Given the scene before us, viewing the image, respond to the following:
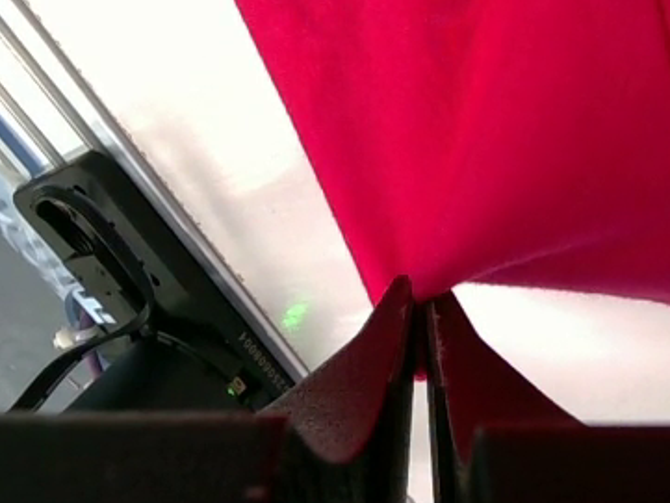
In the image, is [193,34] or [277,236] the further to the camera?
[277,236]

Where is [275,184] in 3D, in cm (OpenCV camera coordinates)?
(-1.7, -2.0, 21.6)

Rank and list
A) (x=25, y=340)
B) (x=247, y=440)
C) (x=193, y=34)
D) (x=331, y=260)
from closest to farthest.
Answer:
(x=247, y=440) < (x=193, y=34) < (x=331, y=260) < (x=25, y=340)

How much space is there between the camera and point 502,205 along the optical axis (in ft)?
0.500

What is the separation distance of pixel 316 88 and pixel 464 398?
0.337 ft

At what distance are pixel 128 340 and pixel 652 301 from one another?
199mm

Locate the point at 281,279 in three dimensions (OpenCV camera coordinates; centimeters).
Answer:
(-1.7, 0.9, 24.9)

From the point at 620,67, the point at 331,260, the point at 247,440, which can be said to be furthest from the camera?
the point at 331,260

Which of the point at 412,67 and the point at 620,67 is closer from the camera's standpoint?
the point at 620,67

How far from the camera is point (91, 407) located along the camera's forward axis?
10.40 inches

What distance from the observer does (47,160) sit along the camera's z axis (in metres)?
0.282

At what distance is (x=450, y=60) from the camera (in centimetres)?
14.8

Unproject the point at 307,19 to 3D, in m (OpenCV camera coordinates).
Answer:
(-0.006, -0.051, 0.160)

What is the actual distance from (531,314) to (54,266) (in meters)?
0.226

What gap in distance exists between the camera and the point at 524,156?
0.147 m

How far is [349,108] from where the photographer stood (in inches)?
6.63

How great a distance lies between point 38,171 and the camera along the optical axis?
289 millimetres

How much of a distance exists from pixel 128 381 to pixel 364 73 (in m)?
0.157

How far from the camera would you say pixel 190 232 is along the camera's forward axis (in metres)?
0.261

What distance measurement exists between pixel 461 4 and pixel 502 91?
0.019 metres

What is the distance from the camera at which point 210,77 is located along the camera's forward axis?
7.87 inches

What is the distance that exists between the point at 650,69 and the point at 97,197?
0.665ft

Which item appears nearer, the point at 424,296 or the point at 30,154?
the point at 424,296
